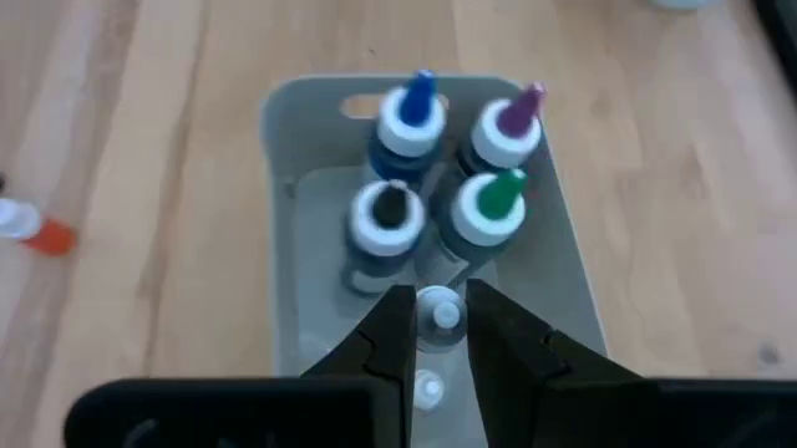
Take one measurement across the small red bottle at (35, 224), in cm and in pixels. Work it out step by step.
Actual span ≈ 1.7 cm
Edge pixels: (28, 244), (40, 213)
Span in pixels = sqrt((40 - 28)^2 + (244 - 213)^2) = 33 px
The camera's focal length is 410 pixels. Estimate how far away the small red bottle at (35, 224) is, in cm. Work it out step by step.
Depth = focal length * actual span / span in pixels = 410 * 1.7 / 33 = 21.1 cm
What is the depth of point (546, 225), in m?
0.202
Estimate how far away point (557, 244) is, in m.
0.194
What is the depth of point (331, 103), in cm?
19.9
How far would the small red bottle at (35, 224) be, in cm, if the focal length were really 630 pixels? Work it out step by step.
Depth = focal length * actual span / span in pixels = 630 * 1.7 / 33 = 32.5 cm
